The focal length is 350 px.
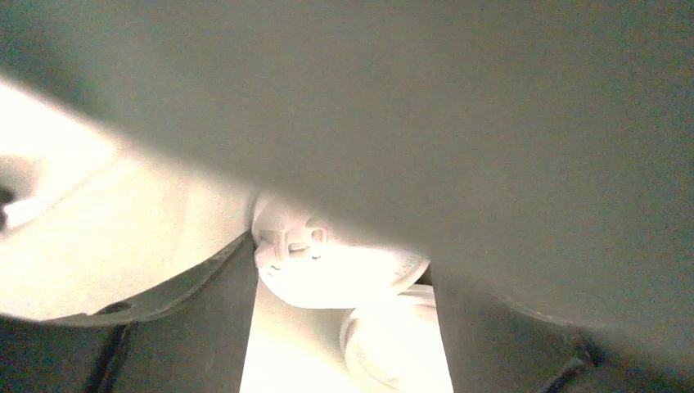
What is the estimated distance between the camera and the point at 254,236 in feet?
0.444

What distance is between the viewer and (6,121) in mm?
248

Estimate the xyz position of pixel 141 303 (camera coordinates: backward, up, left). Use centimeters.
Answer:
(-7.6, -2.3, 4.5)

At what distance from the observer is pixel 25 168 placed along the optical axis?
0.255m

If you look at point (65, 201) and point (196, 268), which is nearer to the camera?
point (196, 268)

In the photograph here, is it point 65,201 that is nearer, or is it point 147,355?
point 147,355

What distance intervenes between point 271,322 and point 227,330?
19.9cm

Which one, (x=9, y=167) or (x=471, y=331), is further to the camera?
(x=9, y=167)

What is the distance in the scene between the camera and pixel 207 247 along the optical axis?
0.928 ft

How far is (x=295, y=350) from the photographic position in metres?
0.288

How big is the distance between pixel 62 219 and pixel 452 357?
296 mm

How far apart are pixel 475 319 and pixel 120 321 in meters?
0.081

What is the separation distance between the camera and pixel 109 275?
275mm

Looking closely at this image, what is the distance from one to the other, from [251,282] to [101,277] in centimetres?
22.1

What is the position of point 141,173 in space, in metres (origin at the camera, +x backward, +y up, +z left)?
(-0.266, 0.017, 0.159)

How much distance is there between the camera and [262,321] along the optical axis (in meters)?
0.286

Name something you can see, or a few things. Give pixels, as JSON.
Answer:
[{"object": "bag", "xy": [410, 98]}]

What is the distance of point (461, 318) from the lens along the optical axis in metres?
0.105
